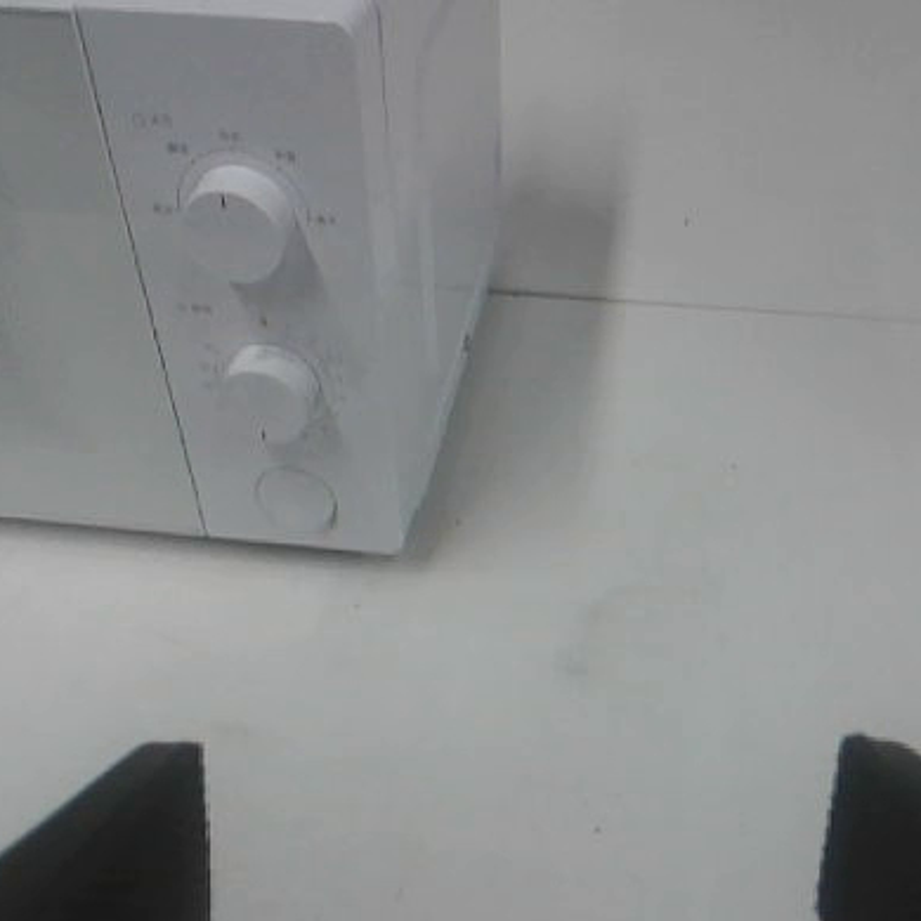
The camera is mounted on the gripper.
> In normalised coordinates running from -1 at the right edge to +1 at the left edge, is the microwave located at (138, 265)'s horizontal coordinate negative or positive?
positive
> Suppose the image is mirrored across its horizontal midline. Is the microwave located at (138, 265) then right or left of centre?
left
